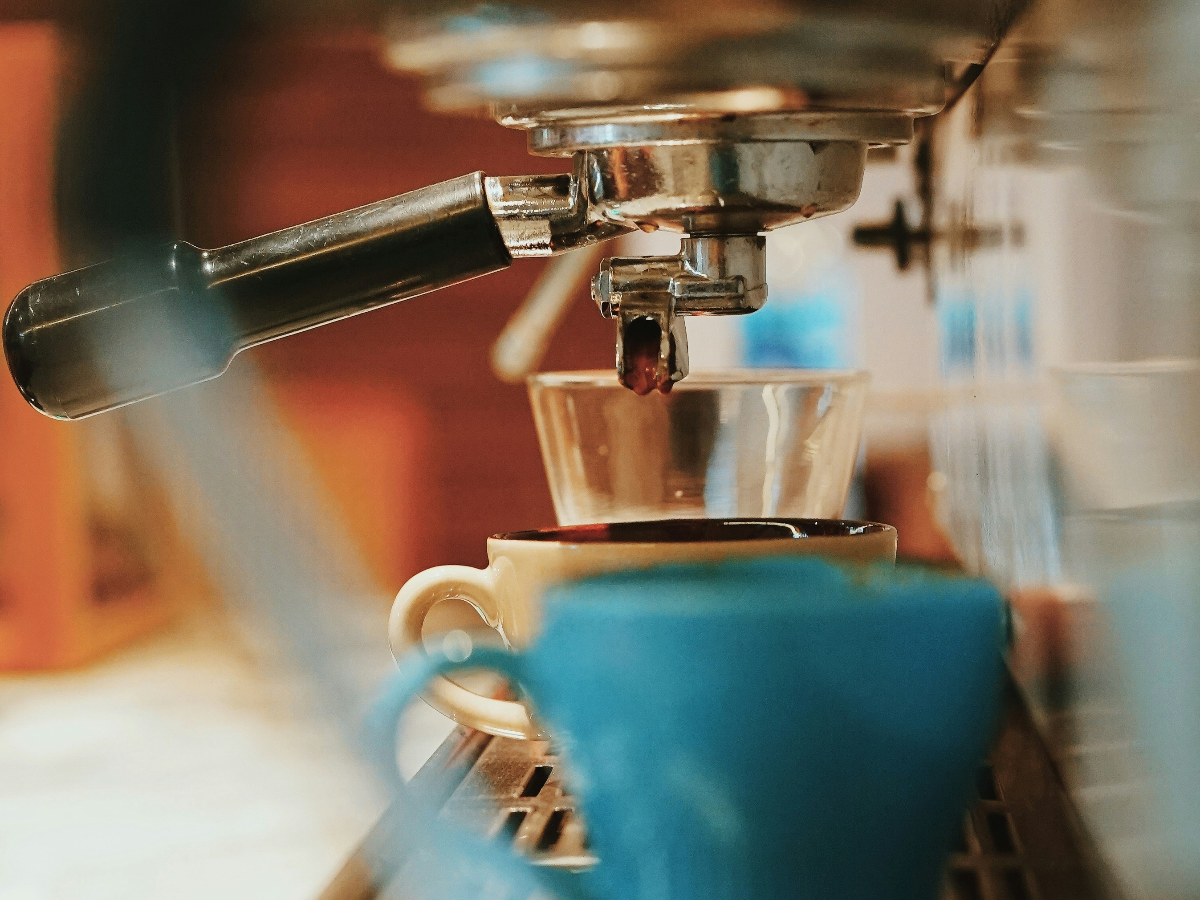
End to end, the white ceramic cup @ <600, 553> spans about 11 cm.
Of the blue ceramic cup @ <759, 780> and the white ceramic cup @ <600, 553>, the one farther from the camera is the white ceramic cup.
